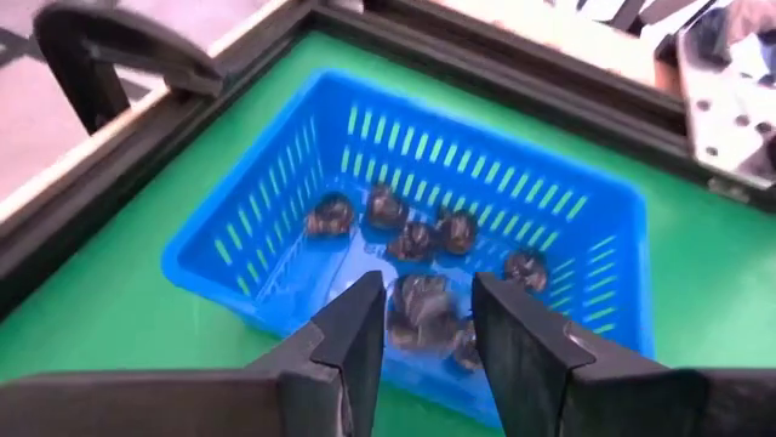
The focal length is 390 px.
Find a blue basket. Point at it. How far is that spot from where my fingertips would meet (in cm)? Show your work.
Where the fingertips would meet: at (427, 290), depth ≈ 11.0 cm
Blue basket: at (606, 213), depth ≈ 17.3 cm
Ahead = object depth - fingertip depth = 17.3 - 11.0 = 6.3 cm
Right of the fingertips ≈ 8.5 cm
Down from the fingertips ≈ -2.3 cm
Distance = sqrt(ahead^2 + right^2 + down^2) = sqrt(6.3^2 + 8.5^2 + (-2.3)^2) = 10.8 cm
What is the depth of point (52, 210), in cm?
15.2
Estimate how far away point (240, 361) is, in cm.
15.2
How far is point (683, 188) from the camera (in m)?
0.258
